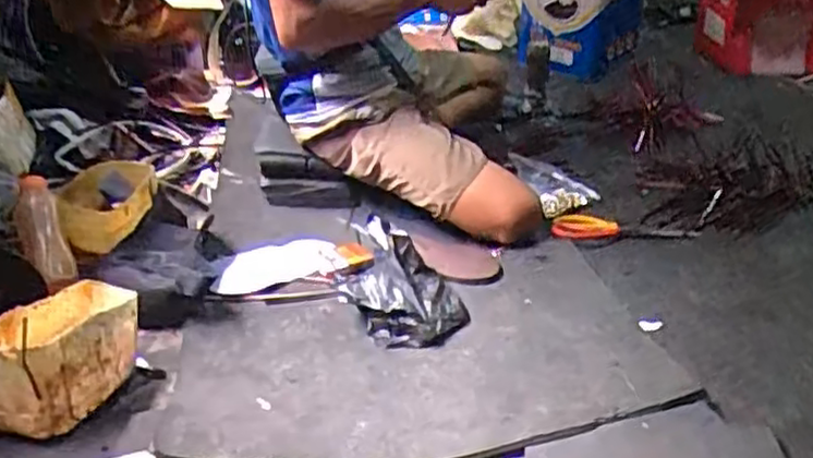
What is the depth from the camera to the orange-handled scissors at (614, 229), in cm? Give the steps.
Edges: (552, 232), (700, 233)
True span across the view: about 25.3 cm
Span in pixels = sqrt((700 - 552)^2 + (233 - 232)^2) = 148 px
Focal length: about 770 px
Depth = focal length * true span / span in pixels = 770 * 25.3 / 148 = 131.6 cm
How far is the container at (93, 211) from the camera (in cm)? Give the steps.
Edges: (55, 192), (156, 192)
True span across the view: about 16.8 cm
Span in pixels = 156 - 55 = 101 px
Depth = focal length * true span / span in pixels = 770 * 16.8 / 101 = 128.1 cm
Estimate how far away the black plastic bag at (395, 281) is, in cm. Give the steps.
Edges: (356, 224), (450, 336)
True span across the view: about 21.6 cm
Span in pixels = sqrt((450 - 356)^2 + (336 - 224)^2) = 146 px
Depth = focal length * true span / span in pixels = 770 * 21.6 / 146 = 113.9 cm
